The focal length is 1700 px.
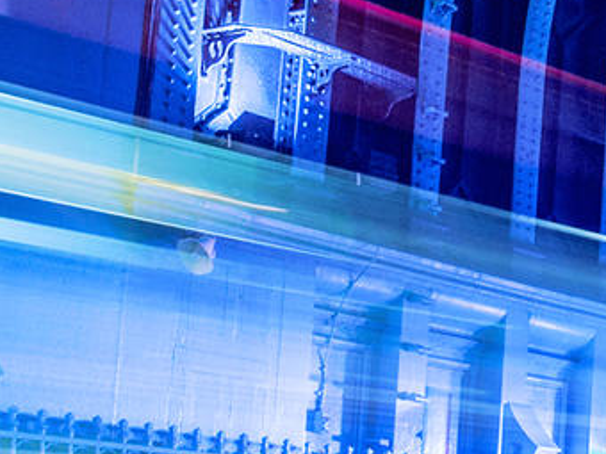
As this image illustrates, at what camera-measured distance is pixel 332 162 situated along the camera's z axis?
67.9 ft

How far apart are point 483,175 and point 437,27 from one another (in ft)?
8.79

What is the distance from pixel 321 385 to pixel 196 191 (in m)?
4.48

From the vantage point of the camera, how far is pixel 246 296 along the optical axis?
1799cm

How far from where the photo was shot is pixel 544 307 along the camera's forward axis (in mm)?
21107

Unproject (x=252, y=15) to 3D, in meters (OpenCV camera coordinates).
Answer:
(-0.42, -2.01, 16.55)

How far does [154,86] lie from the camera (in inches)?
628

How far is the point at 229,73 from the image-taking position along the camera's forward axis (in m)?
16.4

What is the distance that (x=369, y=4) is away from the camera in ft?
70.6

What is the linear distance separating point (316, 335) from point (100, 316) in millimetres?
3368

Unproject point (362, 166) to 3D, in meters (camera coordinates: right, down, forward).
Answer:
(0.80, -0.74, 21.24)

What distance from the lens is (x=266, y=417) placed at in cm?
1805

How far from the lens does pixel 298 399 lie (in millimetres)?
18226

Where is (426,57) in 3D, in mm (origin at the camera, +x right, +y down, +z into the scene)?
(1464, -1934, 19574)

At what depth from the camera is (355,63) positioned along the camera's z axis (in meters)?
18.0
